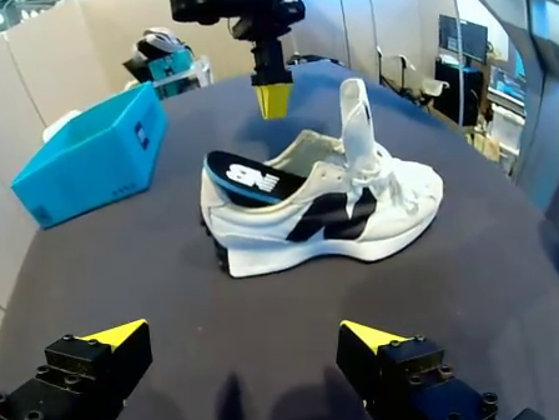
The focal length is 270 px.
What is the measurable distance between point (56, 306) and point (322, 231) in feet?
1.290

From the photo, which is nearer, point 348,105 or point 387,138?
point 348,105

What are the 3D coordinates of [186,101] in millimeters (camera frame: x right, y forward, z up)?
(-313, 828, 383)

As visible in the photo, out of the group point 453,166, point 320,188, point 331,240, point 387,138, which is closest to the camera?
point 320,188

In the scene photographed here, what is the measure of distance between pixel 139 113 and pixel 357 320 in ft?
1.803

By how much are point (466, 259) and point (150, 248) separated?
41.7 cm

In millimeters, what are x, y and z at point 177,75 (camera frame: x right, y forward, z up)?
(-723, 1685, 1018)

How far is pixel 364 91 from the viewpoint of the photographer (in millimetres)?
201

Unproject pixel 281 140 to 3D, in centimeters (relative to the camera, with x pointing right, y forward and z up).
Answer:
(0.5, 50.0, 13.4)

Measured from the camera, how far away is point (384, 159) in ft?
0.824

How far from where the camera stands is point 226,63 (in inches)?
82.09

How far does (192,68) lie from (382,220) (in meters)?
1.962

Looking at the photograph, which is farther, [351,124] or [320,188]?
[320,188]

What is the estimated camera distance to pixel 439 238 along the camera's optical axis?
11.29 inches

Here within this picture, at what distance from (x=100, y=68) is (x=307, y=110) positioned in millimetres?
2567

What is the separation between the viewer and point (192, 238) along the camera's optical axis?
1.120 ft

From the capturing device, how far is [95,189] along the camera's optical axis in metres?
0.410

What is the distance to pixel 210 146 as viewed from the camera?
0.528 m

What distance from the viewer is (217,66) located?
2094 millimetres

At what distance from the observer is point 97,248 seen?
354mm

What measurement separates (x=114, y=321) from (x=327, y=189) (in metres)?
0.287

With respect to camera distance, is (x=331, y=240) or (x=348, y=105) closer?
(x=348, y=105)

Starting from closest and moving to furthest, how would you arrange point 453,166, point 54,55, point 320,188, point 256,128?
point 320,188
point 453,166
point 256,128
point 54,55
